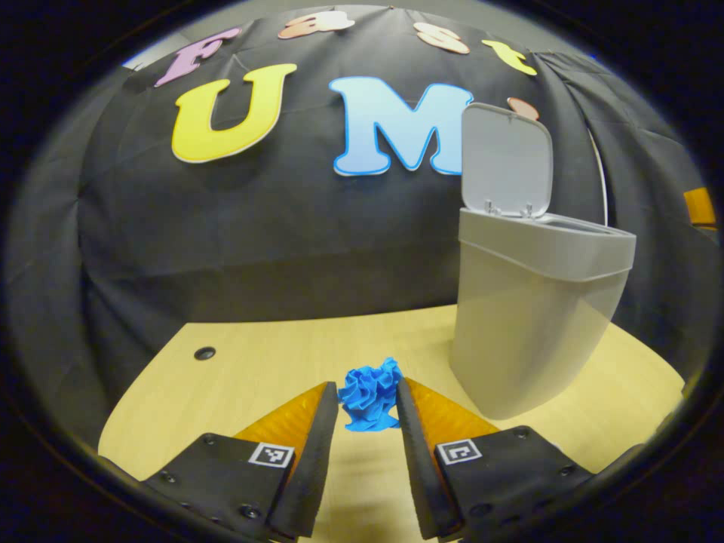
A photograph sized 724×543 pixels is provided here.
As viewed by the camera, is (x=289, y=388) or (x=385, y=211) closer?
(x=289, y=388)

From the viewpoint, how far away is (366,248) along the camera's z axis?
574mm

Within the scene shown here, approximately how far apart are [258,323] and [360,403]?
530 millimetres

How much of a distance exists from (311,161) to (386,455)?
0.628 m

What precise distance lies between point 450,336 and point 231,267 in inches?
21.38

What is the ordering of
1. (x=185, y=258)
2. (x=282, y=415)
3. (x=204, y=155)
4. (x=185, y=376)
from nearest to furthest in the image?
(x=282, y=415) → (x=185, y=376) → (x=204, y=155) → (x=185, y=258)

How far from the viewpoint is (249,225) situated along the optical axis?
512mm

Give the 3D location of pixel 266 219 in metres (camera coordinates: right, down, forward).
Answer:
(-0.220, -0.138, 0.515)

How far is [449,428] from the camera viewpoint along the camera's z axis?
7.6 cm

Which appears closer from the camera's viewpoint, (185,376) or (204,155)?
(185,376)

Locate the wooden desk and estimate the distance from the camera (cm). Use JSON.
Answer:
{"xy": [271, 362], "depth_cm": 41.8}

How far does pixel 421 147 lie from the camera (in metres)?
0.508

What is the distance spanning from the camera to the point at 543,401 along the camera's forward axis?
0.812ft

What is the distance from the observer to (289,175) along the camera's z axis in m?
0.494

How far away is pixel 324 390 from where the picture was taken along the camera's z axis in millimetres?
125

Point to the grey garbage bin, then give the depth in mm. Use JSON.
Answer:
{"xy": [532, 317], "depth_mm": 206}

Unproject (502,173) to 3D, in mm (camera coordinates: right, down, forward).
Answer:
(226, -182, 311)

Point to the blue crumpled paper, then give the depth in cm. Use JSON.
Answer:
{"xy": [370, 394], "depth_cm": 12.5}

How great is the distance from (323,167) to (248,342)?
0.484 meters

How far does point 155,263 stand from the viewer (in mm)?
485
